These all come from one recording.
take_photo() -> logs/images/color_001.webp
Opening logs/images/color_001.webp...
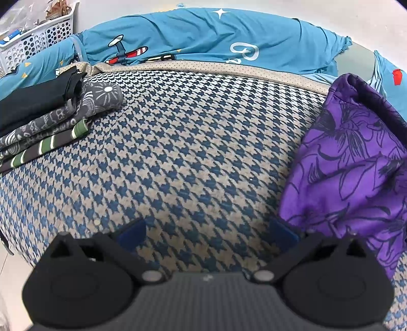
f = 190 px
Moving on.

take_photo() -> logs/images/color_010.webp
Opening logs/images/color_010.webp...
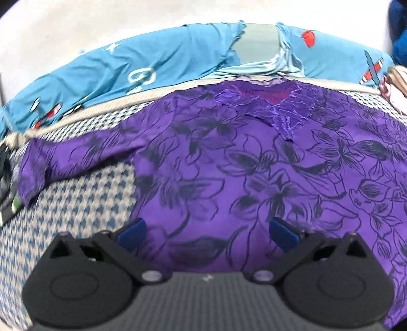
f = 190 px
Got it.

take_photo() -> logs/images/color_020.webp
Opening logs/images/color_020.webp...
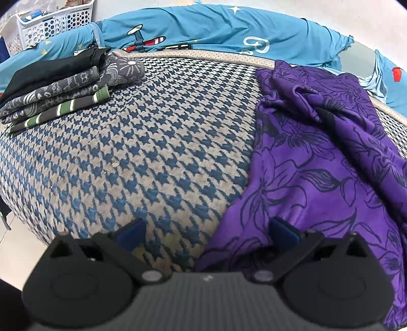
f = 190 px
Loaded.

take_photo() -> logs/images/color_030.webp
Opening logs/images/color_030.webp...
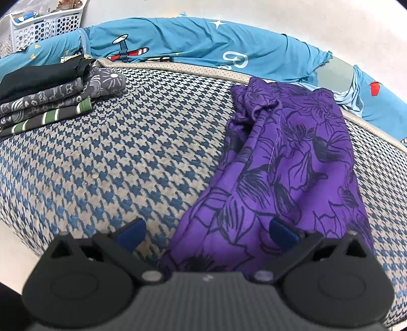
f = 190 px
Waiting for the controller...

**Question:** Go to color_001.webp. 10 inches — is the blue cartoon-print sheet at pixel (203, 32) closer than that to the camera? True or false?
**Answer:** false

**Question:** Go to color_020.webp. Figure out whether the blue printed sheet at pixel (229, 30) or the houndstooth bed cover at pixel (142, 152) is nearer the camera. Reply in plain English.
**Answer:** In the comparison between the houndstooth bed cover at pixel (142, 152) and the blue printed sheet at pixel (229, 30), the closer to the camera is the houndstooth bed cover.

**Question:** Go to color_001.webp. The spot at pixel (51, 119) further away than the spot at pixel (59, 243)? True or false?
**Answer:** true

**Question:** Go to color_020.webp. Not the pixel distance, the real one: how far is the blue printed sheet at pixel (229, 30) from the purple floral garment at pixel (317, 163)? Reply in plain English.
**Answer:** The vector from the blue printed sheet at pixel (229, 30) to the purple floral garment at pixel (317, 163) has a length of 18.1 inches.

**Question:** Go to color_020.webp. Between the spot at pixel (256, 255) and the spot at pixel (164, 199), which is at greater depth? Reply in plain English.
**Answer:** Of the spot at pixel (256, 255) and the spot at pixel (164, 199), the more distant from the viewpoint is the spot at pixel (164, 199).

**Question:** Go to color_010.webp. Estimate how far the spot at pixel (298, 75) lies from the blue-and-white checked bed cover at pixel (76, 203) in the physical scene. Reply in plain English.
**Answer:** From the blue-and-white checked bed cover at pixel (76, 203) to the spot at pixel (298, 75) it is 22.8 inches.

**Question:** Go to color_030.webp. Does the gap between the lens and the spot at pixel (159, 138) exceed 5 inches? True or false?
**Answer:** true

